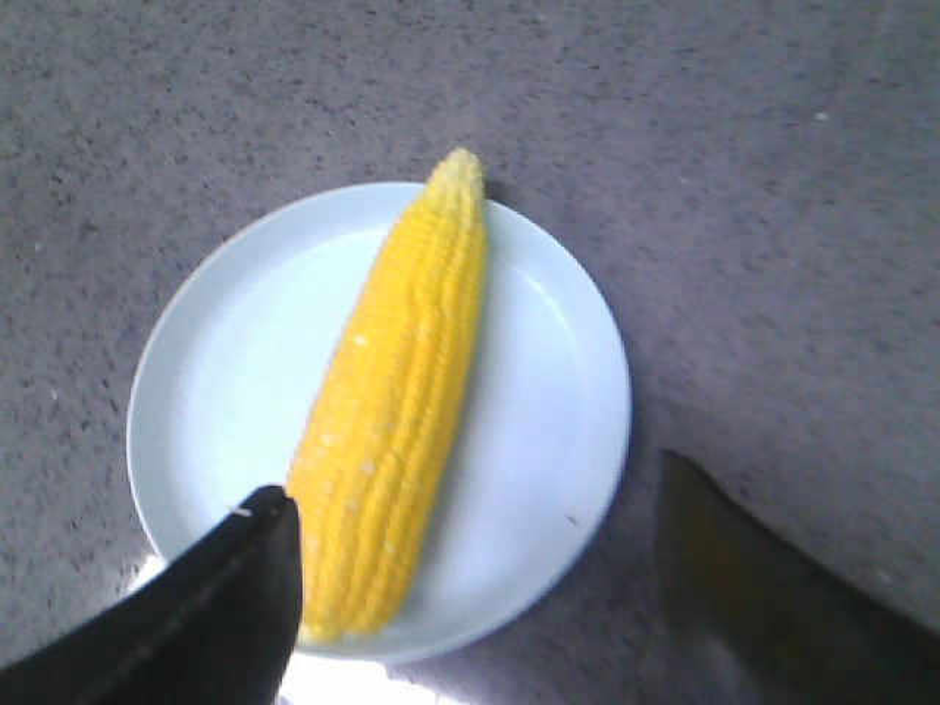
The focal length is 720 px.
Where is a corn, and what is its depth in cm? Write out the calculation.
Pixel: (398, 398)
Endpoints: (317, 642), (461, 149)
Apparent size = √((461 − 317)² + (642 − 149)²) = 514 px
True size ≈ 17.9 cm
Depth = focal length × true size / apparent size = 720 × 17.9 / 514 = 25.1 cm
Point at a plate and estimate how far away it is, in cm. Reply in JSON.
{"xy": [544, 382], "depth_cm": 27.8}
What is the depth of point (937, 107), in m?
0.312
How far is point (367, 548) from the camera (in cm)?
22.4
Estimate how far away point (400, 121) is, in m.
0.326
